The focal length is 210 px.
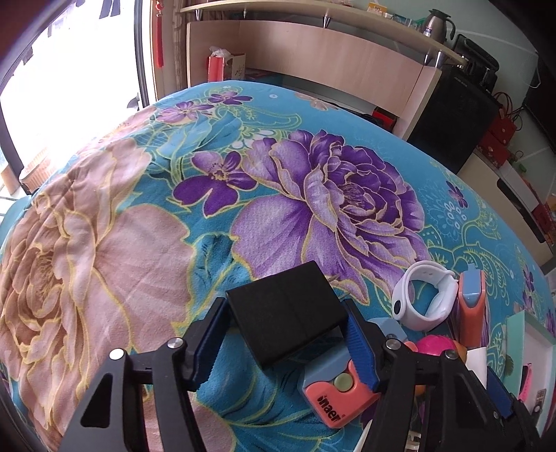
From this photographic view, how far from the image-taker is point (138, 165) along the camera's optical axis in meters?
0.154

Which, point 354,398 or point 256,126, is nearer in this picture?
point 354,398

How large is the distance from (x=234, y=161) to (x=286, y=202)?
2.57 inches

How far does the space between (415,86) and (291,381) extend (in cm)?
135.3

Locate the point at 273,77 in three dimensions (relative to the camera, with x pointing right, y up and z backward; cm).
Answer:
(-6.2, 117.2, -114.9)

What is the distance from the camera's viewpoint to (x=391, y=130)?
105.1 cm

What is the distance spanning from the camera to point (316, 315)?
9.9cm

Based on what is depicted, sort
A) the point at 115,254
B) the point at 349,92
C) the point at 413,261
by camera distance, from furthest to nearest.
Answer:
the point at 349,92 > the point at 413,261 > the point at 115,254

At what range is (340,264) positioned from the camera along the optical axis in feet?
0.477

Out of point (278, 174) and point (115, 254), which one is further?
point (278, 174)

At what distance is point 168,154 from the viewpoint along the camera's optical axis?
16.7cm

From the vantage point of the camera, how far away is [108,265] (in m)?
0.113

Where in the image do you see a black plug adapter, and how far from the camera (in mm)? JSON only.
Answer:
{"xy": [287, 313], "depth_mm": 100}

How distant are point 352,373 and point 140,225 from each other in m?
0.166

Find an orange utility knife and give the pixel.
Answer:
(471,317)

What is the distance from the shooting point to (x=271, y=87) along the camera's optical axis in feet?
1.014

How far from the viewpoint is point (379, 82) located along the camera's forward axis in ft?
2.856

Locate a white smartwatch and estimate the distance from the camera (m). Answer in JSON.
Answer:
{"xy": [426, 296], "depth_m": 0.143}

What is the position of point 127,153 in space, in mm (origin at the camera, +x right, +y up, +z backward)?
(-158, 94, -160)

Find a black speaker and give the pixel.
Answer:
[455,118]

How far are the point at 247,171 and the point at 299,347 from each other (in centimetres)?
14.5
